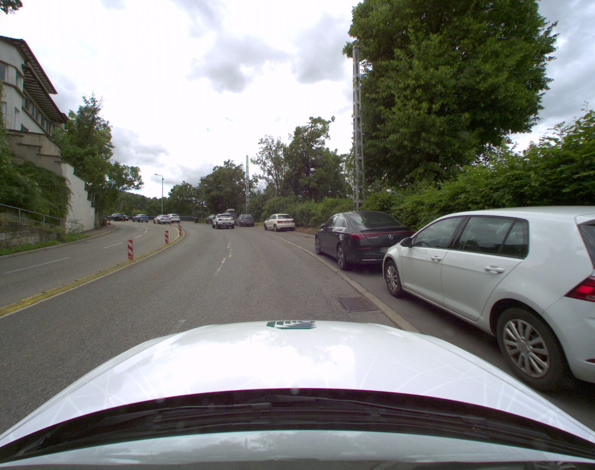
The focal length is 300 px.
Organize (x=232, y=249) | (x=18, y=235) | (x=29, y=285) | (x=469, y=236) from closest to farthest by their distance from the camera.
1. (x=469, y=236)
2. (x=29, y=285)
3. (x=232, y=249)
4. (x=18, y=235)

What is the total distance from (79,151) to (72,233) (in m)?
17.9

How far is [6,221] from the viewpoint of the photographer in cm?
1290

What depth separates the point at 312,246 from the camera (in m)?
13.0

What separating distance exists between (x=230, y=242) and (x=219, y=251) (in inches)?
161

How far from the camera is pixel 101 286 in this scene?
650cm

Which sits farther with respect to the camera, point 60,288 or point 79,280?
point 79,280

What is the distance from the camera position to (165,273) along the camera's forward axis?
7.80 metres

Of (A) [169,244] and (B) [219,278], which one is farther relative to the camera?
(A) [169,244]

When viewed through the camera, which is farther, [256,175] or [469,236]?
[256,175]

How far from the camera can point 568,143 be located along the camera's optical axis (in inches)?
162

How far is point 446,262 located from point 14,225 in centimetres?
1788

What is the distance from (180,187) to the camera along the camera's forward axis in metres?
66.3

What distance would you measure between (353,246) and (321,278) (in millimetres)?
1030

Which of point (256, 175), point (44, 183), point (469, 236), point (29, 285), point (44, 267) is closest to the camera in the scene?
point (469, 236)

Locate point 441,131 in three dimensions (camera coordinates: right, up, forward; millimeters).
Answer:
(5786, 4159, 11865)

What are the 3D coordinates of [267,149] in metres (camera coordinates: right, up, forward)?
(-4.85, 13.48, 45.88)

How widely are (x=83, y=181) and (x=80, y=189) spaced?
132 centimetres

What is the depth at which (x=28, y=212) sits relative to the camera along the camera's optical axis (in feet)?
54.6

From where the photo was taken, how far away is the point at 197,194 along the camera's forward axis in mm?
67103

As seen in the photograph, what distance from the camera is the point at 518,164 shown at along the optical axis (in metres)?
4.77

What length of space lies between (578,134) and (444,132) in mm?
8155

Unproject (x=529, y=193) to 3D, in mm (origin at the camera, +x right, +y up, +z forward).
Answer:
(3619, 662, 4744)
